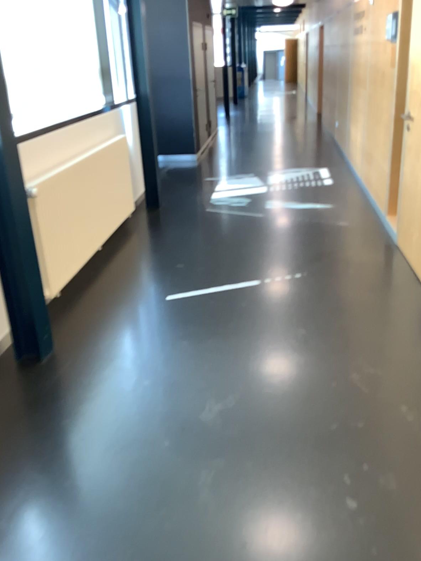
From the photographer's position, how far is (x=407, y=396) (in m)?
2.65

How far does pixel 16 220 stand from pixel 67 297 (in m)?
1.14

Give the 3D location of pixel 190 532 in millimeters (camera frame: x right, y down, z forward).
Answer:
(-68, 872, 1963)

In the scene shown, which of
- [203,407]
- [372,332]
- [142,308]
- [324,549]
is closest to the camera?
[324,549]

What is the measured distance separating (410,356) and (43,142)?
2.75 m

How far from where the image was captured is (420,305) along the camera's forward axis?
3.53 meters

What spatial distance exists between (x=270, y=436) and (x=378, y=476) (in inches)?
18.6

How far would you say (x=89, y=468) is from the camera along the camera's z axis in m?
2.30

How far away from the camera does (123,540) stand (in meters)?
1.95

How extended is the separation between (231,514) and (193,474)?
257 millimetres

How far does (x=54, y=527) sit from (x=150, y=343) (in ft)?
4.51

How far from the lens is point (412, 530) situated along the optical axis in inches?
75.6

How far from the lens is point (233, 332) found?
132 inches

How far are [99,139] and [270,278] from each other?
204 centimetres

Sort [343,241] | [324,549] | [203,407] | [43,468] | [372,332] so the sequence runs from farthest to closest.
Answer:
[343,241] → [372,332] → [203,407] → [43,468] → [324,549]

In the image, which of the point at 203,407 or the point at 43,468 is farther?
the point at 203,407

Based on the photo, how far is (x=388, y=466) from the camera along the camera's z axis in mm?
2219

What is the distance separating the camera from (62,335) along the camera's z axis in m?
3.41

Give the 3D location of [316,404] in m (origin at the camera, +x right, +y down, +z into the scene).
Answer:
(0.50, 0.58, 2.63)

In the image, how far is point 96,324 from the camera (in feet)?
11.6

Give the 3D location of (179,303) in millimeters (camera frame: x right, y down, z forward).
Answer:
(-204, 150, 3782)

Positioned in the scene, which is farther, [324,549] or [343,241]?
[343,241]

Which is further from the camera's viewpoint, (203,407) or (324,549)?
(203,407)
